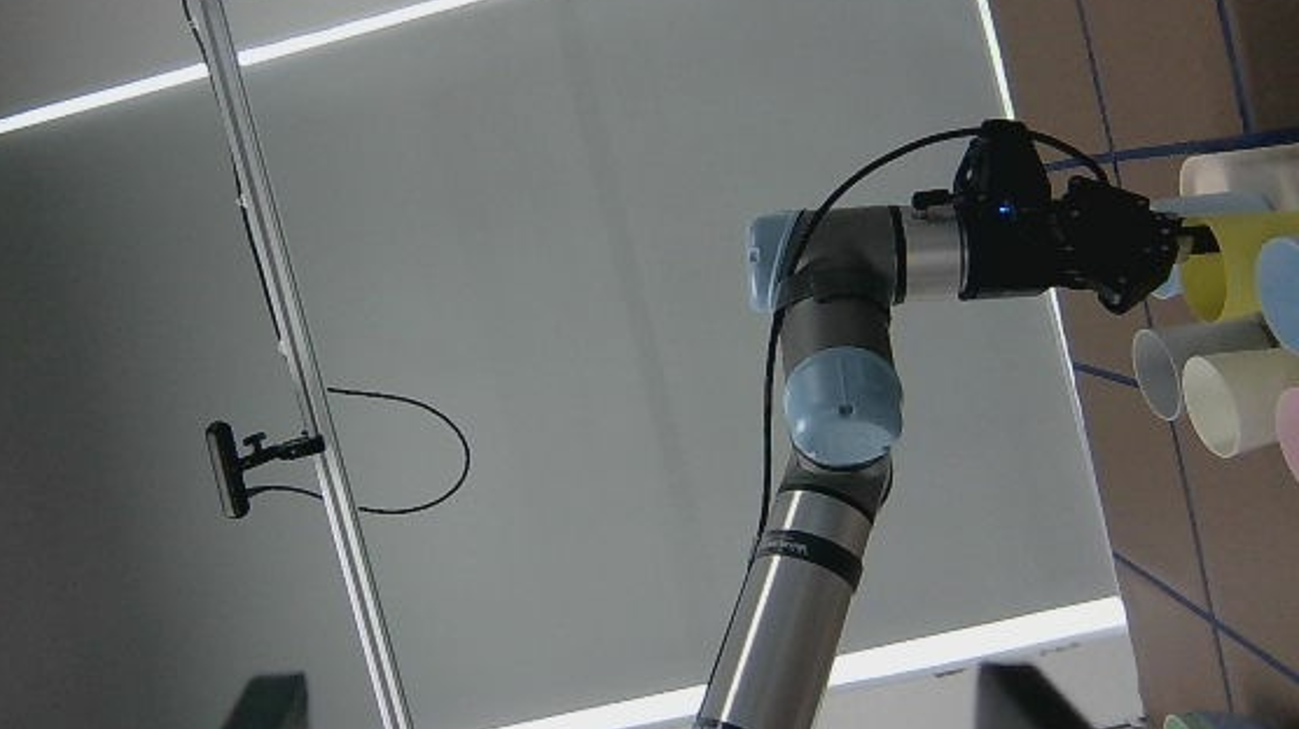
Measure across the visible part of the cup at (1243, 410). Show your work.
Real span ≈ 7.2 cm
Endpoints: (1238, 351), (1248, 451)
Span in pixels = √((1248 - 1238)² + (451 - 351)²) = 100 px
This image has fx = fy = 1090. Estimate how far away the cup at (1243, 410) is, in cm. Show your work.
Depth = focal length · real span / span in pixels = 1090 · 7.2 / 100 = 78.5 cm
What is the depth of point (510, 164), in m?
2.560
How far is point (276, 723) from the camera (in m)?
0.131
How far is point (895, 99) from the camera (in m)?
2.462
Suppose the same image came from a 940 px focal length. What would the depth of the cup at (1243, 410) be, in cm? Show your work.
Depth = focal length · real span / span in pixels = 940 · 7.2 / 100 = 67.7 cm
